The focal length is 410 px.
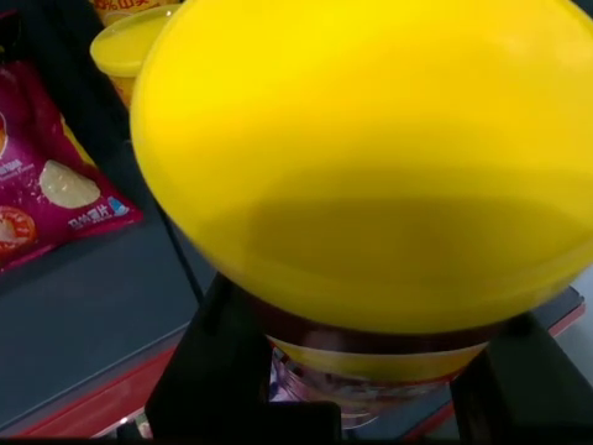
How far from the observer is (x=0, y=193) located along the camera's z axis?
0.362m

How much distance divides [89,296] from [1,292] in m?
0.094

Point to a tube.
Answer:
(389, 161)

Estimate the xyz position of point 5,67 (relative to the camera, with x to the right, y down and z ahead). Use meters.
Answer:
(-0.263, -0.140, 0.383)

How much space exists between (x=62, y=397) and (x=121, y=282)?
0.330 ft

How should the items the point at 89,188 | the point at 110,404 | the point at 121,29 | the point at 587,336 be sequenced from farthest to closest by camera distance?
the point at 587,336 > the point at 89,188 > the point at 110,404 > the point at 121,29

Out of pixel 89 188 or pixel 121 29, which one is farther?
pixel 89 188

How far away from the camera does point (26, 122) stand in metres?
0.386

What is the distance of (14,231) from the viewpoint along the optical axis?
37.3 centimetres

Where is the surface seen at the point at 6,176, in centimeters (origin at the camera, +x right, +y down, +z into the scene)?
(-24.8, -4.0, 36.1)

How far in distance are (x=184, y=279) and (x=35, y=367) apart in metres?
0.131

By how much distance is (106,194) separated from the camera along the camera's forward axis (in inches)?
15.93

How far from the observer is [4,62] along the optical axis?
38.0 centimetres

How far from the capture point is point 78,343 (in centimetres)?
34.0

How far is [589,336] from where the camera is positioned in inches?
44.91

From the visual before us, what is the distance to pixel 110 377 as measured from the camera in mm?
312

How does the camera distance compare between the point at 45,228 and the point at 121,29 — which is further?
the point at 45,228

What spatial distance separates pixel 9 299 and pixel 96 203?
4.57 inches
